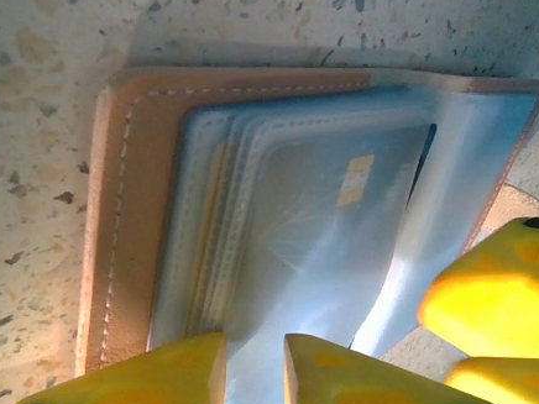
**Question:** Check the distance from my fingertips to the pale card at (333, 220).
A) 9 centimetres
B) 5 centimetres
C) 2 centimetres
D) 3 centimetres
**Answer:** D

